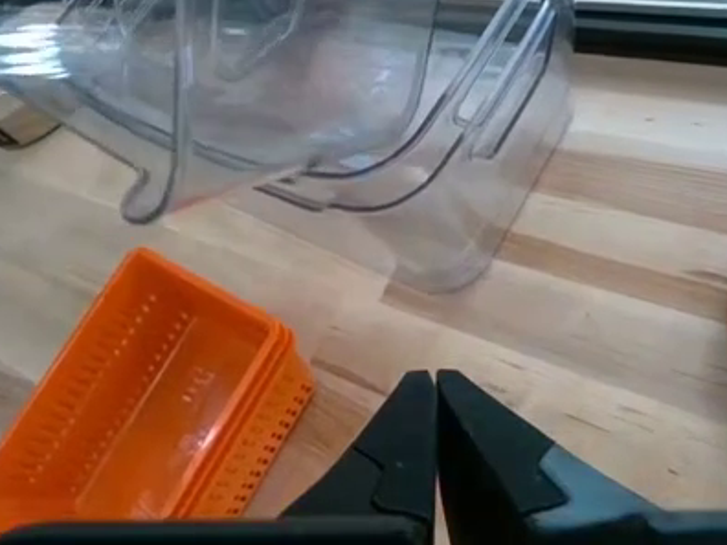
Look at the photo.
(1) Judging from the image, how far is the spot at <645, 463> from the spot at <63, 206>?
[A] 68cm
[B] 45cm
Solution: B
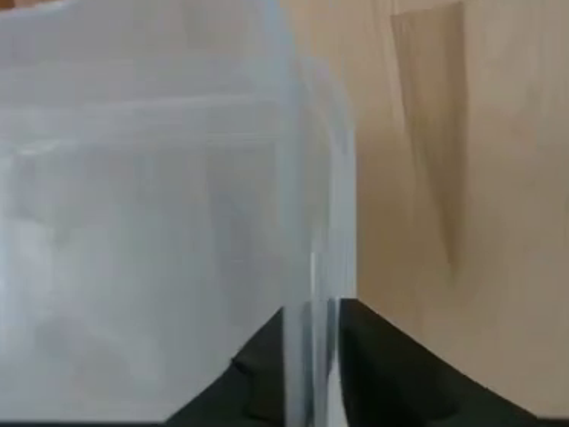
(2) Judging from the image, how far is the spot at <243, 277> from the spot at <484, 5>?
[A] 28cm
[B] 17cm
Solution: B
